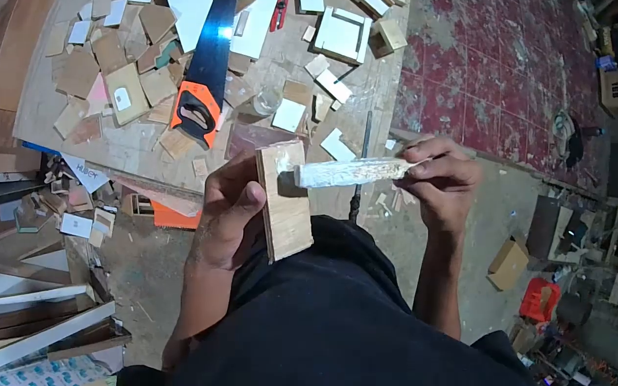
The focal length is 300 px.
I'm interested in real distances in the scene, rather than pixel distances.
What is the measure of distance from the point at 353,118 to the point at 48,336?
171.5 cm

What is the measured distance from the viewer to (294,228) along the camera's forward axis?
10.39 inches

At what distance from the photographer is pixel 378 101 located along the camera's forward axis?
31.71 inches

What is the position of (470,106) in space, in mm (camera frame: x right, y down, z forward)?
(976, -487, 1550)

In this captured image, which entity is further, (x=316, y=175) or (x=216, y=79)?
(x=216, y=79)

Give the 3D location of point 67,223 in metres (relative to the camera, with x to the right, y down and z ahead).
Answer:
(-1.276, 0.187, 1.223)

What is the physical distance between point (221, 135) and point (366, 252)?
0.47 metres

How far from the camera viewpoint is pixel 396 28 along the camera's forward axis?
2.425 ft

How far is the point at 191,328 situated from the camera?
334 mm

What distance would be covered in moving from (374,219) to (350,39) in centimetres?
106.5

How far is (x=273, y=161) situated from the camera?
0.24 metres

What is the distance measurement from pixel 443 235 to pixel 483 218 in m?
1.78

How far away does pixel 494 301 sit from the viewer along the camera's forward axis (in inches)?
74.77

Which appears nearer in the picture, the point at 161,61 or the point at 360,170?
the point at 360,170

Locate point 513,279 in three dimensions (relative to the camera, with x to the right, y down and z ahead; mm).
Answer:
(1582, 673, 1849)

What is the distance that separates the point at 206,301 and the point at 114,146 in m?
0.59

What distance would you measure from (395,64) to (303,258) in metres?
0.65

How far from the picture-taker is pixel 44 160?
1.20 metres

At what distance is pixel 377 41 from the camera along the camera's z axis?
780 millimetres

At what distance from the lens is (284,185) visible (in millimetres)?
251
